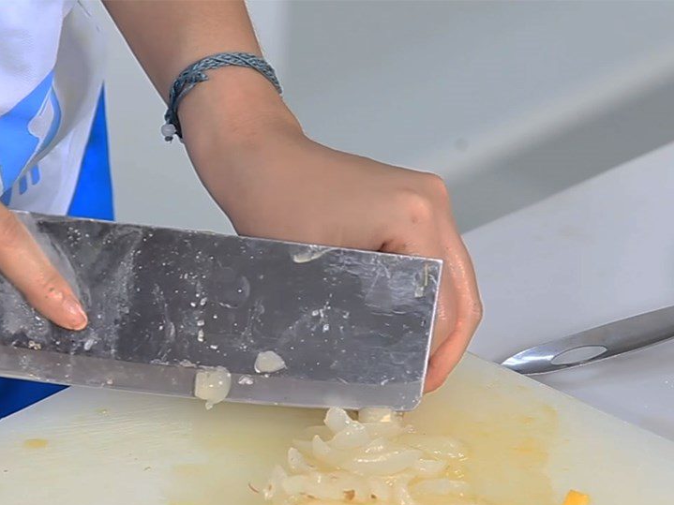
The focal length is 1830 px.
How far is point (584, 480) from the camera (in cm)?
74.6
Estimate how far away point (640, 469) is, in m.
0.750
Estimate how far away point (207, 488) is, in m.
0.735
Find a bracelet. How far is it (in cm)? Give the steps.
Location: (201, 76)
Edge pixels: (161, 126), (257, 55)
Span in pixels = √((257 - 161)² + (126 - 55)²) = 119 px
Physical span ≈ 5.5 cm
Distance from the camera = focal length × physical span / span in pixels = 1830 × 5.5 / 119 = 84.6 cm
